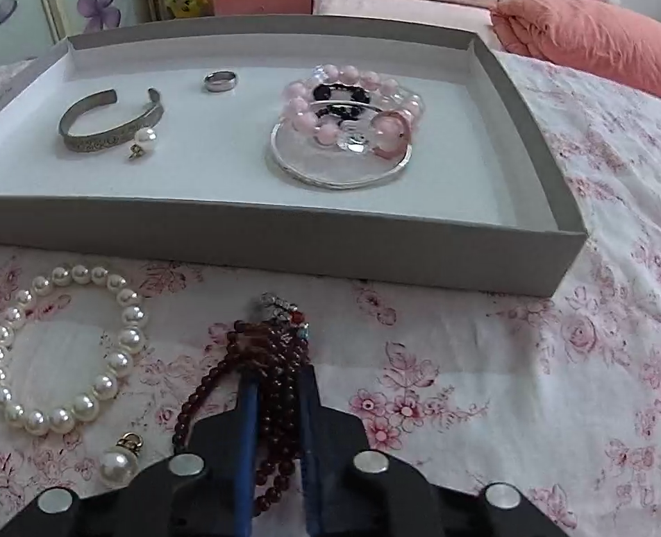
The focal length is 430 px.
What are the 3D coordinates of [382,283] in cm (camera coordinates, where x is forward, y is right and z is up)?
(15.6, 1.9, -0.5)

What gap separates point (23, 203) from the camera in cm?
13.5

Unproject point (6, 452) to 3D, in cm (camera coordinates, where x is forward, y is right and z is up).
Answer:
(10.4, -10.7, -6.3)

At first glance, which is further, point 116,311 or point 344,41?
point 344,41

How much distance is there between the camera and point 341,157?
0.669 ft

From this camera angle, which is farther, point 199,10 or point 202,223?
point 199,10

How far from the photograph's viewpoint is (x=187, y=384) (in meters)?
0.128

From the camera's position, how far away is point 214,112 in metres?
0.232

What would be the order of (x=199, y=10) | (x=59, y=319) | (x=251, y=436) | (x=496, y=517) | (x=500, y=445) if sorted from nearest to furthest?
(x=496, y=517)
(x=251, y=436)
(x=500, y=445)
(x=59, y=319)
(x=199, y=10)

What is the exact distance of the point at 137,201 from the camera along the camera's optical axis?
0.131 m

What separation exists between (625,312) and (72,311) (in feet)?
0.743

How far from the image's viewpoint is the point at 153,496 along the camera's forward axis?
0.063 meters

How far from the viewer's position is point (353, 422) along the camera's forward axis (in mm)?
95

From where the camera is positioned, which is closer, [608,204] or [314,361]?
[314,361]

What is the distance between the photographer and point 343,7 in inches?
50.39

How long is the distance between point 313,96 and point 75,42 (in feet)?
0.750

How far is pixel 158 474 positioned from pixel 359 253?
0.312ft

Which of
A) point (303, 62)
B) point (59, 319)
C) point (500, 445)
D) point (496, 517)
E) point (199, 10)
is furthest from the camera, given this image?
point (199, 10)

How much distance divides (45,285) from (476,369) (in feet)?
0.542

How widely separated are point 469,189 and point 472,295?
0.062 m

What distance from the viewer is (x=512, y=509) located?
64mm

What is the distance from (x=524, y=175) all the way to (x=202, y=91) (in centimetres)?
19.7

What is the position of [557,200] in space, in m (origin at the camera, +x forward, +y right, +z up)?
(0.152, 0.091, 0.027)
